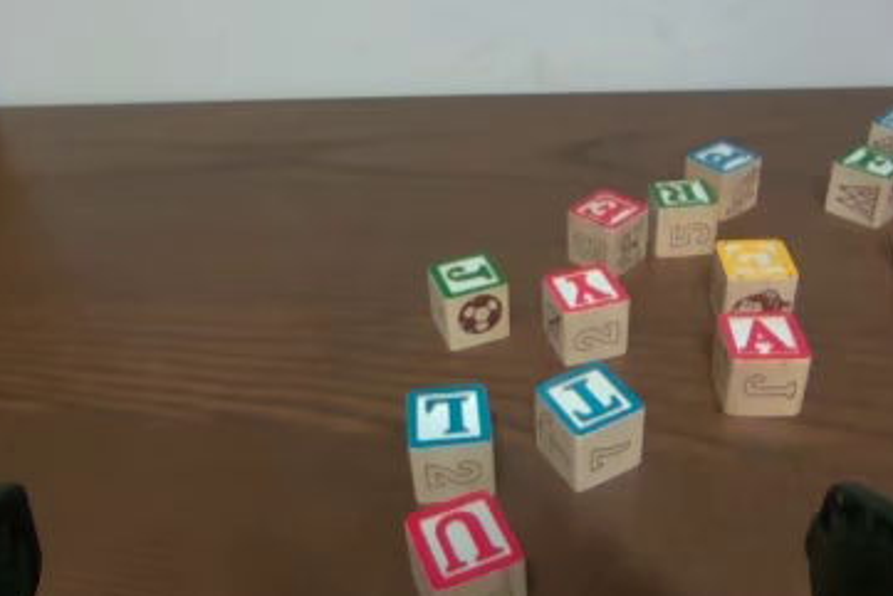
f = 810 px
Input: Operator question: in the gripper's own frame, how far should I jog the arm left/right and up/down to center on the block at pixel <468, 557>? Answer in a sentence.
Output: Go 1.7 cm to the right and 12.1 cm down.
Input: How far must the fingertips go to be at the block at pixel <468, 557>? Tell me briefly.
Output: Looks like 16.2 cm.
